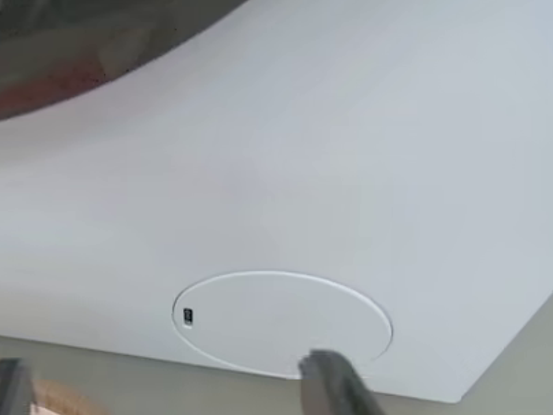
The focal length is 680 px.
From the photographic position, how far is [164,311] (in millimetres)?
333

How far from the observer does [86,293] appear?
326 mm

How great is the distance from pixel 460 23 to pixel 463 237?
0.326ft

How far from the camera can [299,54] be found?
19.5cm

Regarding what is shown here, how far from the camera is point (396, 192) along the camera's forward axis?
9.66 inches

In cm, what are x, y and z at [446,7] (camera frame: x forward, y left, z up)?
(18.2, -4.1, 4.9)

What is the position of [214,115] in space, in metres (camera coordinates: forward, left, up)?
(0.218, 0.020, 0.029)

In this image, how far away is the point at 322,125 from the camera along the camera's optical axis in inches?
8.63

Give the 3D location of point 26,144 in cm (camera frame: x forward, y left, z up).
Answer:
(23.4, 9.0, 2.3)

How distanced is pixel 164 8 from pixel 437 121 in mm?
96

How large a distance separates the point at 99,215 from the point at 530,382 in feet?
0.994

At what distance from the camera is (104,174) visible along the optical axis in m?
0.246

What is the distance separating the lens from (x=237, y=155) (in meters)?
0.234

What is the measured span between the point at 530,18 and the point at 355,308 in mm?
161

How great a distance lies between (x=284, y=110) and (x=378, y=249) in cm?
8.5

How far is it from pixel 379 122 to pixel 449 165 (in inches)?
1.20

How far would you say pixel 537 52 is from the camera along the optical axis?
0.193 meters

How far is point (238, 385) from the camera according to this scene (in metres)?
0.415
